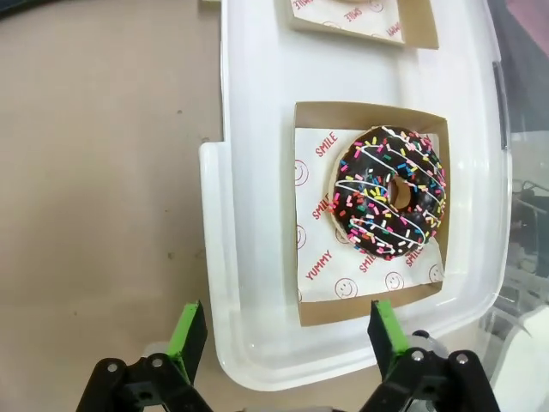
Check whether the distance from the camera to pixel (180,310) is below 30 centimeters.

Yes

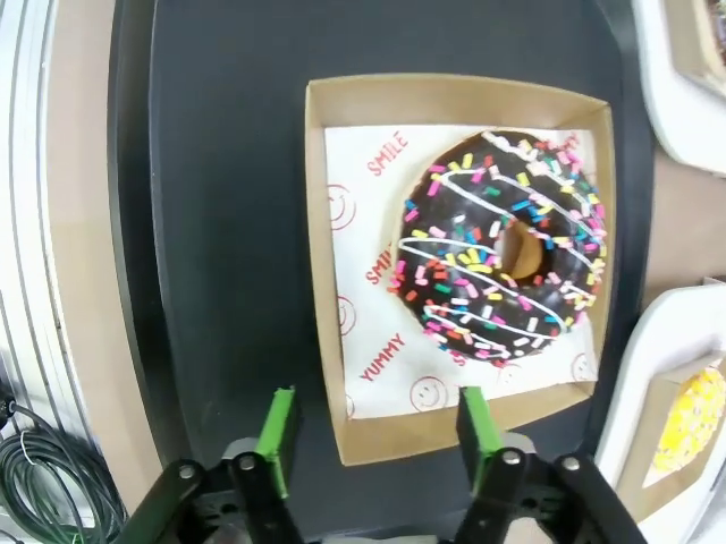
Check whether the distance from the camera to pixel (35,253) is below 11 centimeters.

No

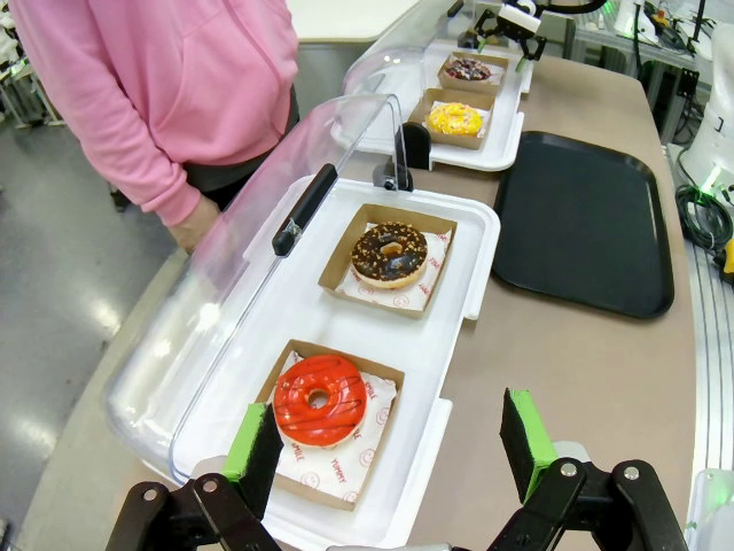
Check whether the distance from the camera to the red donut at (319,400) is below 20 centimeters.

No

